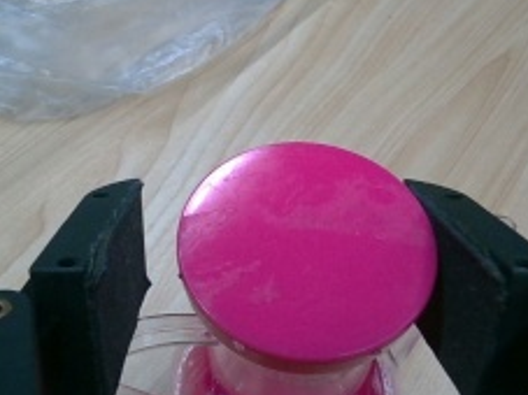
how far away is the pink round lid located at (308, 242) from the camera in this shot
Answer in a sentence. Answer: From where the picture was taken, the pink round lid located at (308, 242) is about 8.6 centimetres away.
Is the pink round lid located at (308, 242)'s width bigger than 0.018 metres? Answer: Yes.
